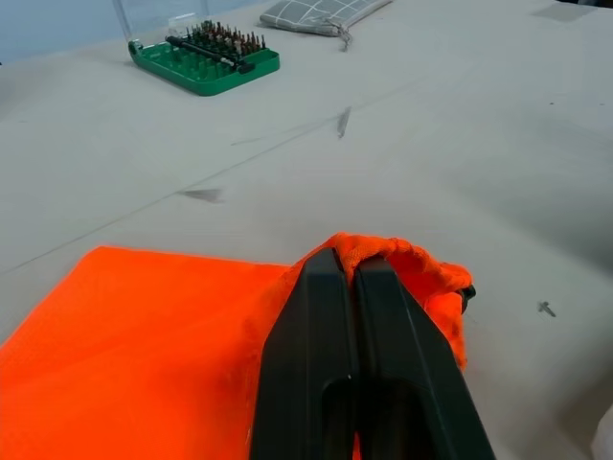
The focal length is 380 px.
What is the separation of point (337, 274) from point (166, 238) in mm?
170

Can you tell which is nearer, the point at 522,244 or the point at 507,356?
the point at 507,356

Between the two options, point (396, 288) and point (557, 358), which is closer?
point (396, 288)

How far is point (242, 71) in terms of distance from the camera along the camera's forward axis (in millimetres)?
384

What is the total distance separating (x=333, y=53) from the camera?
44.6 cm

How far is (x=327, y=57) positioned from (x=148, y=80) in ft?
0.659

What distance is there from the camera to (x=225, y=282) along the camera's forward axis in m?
0.188

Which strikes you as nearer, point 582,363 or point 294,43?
point 582,363

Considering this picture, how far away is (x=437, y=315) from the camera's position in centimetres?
12.3

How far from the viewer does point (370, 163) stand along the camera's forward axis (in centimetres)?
27.1

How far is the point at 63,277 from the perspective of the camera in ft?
0.665

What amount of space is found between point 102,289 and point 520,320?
7.87 inches

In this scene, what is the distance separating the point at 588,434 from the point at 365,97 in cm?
29.9

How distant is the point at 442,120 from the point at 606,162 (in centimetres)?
11.7

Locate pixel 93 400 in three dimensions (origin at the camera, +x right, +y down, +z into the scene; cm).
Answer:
(-8.0, 6.4, 14.4)

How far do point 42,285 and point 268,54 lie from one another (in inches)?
12.99

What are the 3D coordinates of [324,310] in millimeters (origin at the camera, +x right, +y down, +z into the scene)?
(4, 14, 68)

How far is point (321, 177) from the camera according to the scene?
26.1 centimetres

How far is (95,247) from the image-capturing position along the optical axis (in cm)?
21.9

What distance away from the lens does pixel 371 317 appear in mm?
66

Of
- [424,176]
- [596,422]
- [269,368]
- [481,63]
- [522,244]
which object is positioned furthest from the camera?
[481,63]

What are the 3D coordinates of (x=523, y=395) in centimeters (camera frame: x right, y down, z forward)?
(8.6, 6.4, 14.6)

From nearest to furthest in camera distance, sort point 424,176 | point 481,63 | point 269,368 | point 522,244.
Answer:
point 269,368 < point 522,244 < point 424,176 < point 481,63
